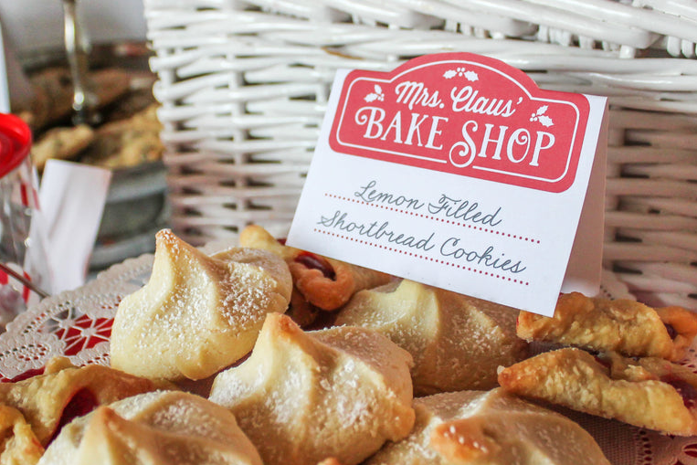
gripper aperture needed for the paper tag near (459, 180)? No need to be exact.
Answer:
Around 4 inches, I'd say.
